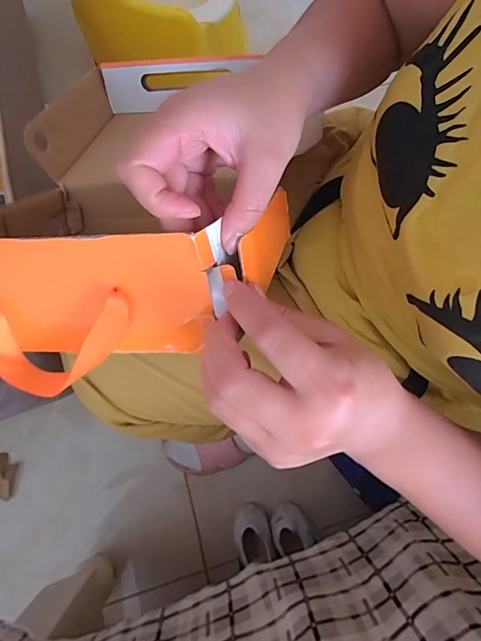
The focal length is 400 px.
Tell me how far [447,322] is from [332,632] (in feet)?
0.945

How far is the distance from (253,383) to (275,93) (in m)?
0.146

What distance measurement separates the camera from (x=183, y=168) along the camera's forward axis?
199 mm

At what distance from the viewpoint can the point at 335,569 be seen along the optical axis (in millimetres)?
479

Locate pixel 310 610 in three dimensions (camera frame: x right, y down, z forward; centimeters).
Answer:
(6.6, 24.5, 41.9)

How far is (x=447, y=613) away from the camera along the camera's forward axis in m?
0.345

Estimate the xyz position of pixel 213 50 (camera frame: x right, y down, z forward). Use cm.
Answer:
(-5.6, -56.3, 71.4)

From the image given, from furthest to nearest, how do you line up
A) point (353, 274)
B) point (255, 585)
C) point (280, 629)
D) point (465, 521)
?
point (255, 585) > point (280, 629) > point (353, 274) > point (465, 521)

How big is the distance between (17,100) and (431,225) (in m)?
0.854

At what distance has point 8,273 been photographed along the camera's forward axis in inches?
9.55

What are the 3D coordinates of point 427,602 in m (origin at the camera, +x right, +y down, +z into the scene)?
(0.151, 0.213, 0.365)

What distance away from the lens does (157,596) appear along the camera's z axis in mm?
763

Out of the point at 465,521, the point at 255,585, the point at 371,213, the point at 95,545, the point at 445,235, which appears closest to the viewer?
the point at 445,235

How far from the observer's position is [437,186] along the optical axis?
0.730 feet

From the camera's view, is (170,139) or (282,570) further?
(282,570)

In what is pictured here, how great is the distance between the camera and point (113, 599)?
77.0 cm

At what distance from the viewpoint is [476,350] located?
0.231m

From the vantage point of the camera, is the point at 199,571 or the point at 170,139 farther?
the point at 199,571

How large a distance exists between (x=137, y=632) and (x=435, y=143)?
20.98 inches

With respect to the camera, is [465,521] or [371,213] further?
[371,213]

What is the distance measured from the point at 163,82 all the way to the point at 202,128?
319 mm

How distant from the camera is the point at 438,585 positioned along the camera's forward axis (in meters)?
0.376

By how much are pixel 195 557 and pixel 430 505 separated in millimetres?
615
